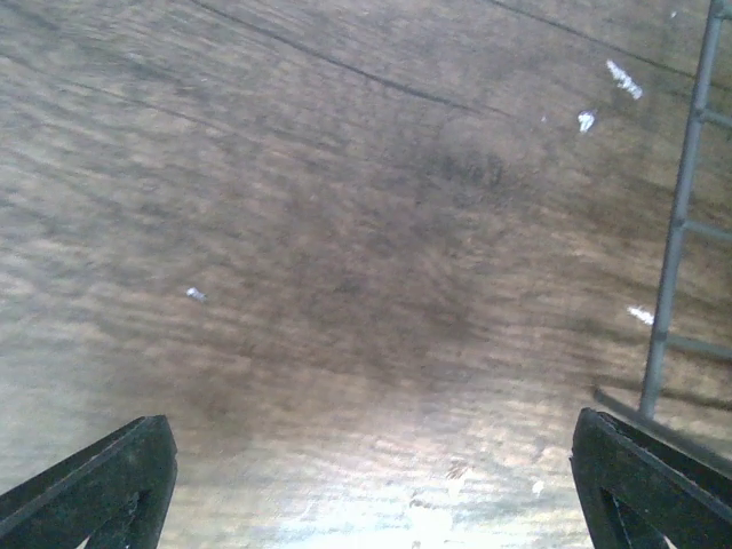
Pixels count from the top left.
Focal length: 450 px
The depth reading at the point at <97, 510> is 0.069 m.
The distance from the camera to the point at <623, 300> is 0.132 m.
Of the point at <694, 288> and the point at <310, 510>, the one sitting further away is the point at <694, 288>.
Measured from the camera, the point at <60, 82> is 0.098 m away.
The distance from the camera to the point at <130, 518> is 0.081 m.
